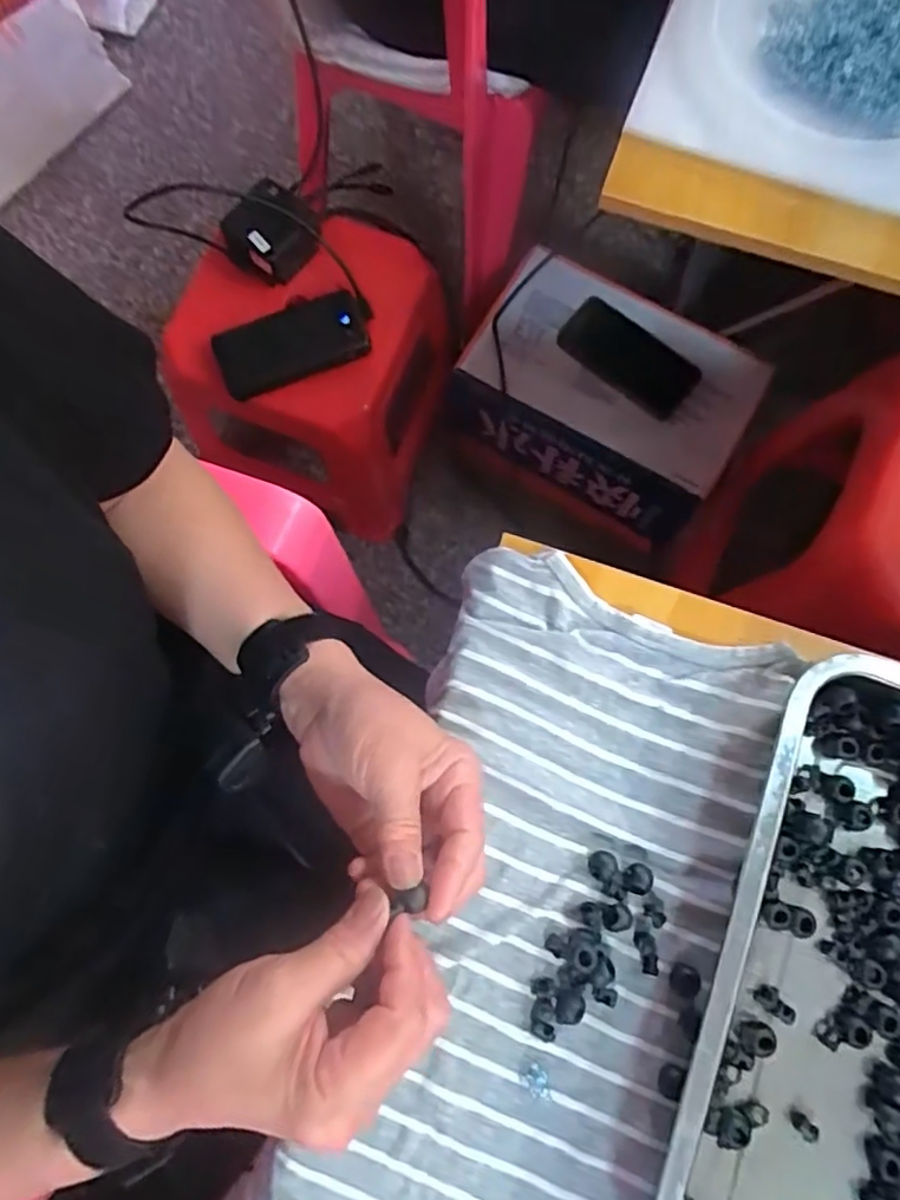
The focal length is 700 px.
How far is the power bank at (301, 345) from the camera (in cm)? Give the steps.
Endpoints: (220, 372), (367, 318)
True size ≈ 16.3 cm
Apparent size = √((367 − 220)² + (372 − 318)²) = 157 px
Depth = focal length × true size / apparent size = 700 × 16.3 / 157 = 72.7 cm
